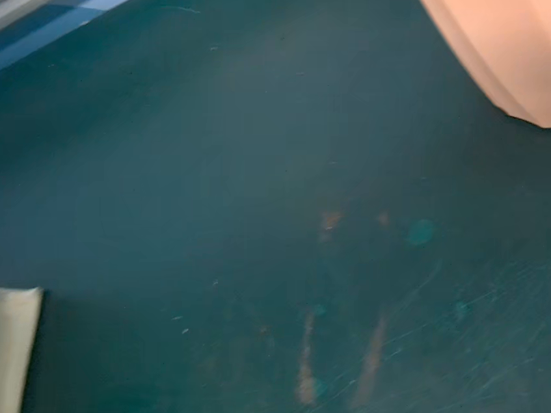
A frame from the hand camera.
Question: Estimate depth: the spot at pixel (66, 84).
Answer: 52.2cm

Question: Estimate depth: the spot at pixel (358, 41).
Answer: 34.8cm

Question: Estimate depth: the spot at pixel (64, 273).
Answer: 44.1cm

Question: Estimate depth: the spot at pixel (313, 341).
Answer: 29.9cm

Question: Estimate depth: the spot at pixel (300, 10).
Answer: 39.0cm

